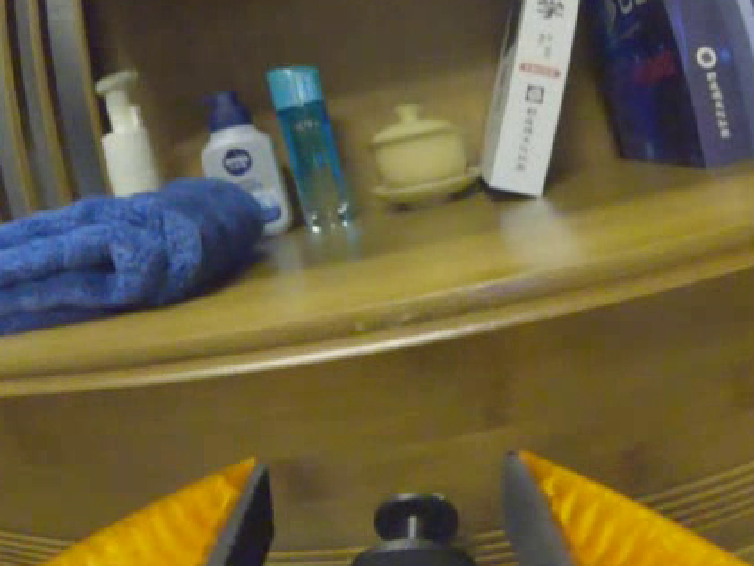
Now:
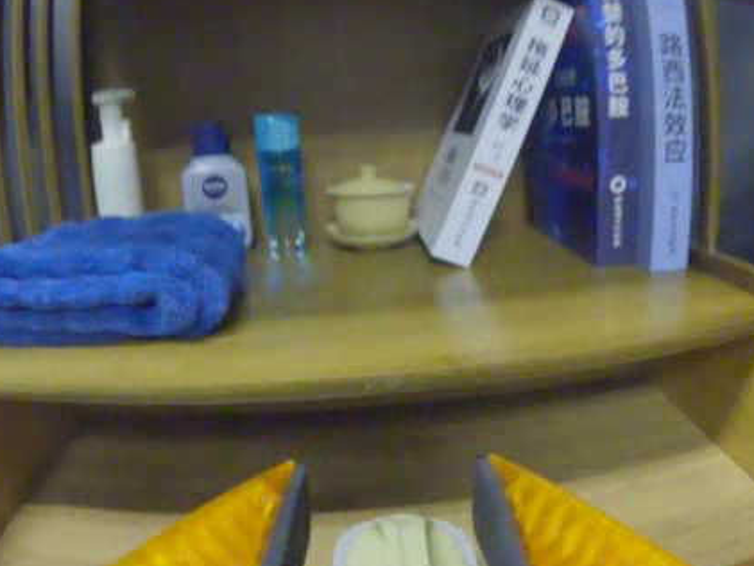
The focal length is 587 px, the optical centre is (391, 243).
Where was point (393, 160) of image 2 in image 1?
[444, 105]
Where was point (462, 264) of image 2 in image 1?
[532, 192]
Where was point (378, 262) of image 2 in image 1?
[437, 214]
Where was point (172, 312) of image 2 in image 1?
[127, 268]
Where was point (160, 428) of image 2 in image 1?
hidden
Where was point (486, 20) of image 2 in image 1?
out of view
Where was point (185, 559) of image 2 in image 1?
on the gripper
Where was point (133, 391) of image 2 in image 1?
[62, 365]
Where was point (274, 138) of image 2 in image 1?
[294, 93]
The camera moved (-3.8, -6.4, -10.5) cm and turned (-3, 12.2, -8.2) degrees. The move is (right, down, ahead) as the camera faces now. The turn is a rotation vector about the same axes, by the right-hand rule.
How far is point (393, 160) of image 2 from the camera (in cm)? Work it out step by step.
In image 1: (444, 105)
Lens distortion: too large to triangulate
Depth ≈ 61.3 cm
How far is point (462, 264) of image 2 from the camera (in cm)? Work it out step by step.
In image 1: (532, 192)
Lens distortion: too large to triangulate
Depth ≈ 45.8 cm
